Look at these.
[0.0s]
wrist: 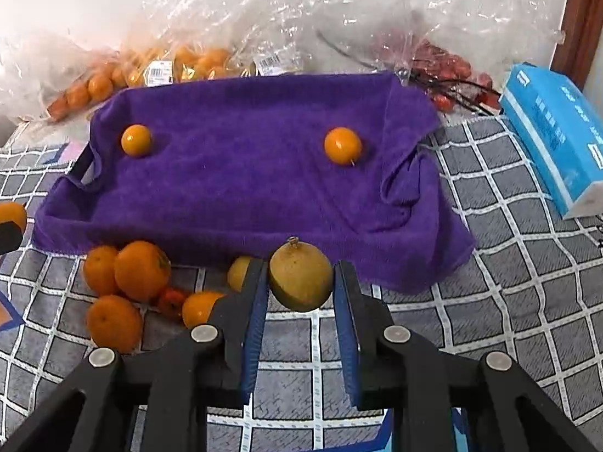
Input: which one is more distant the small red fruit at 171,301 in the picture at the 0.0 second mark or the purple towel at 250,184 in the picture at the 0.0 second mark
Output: the purple towel
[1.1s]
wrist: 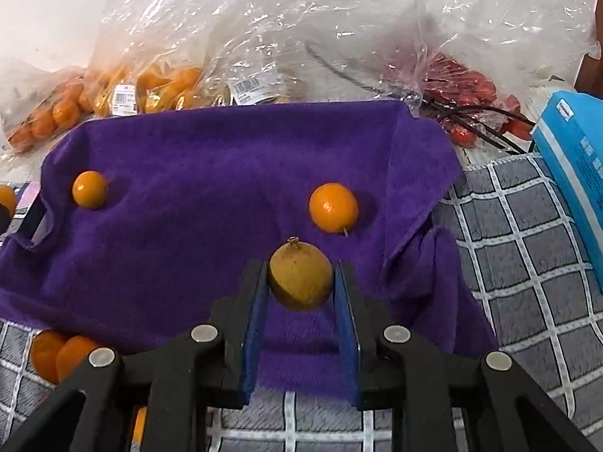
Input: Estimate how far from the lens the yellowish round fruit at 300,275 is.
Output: 4.3 inches
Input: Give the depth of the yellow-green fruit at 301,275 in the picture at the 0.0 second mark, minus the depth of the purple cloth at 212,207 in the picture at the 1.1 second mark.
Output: -5.7 inches
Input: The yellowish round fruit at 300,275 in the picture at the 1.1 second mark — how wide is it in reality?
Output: 0.9 inches
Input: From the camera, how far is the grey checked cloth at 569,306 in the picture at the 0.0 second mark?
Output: 7.1 inches
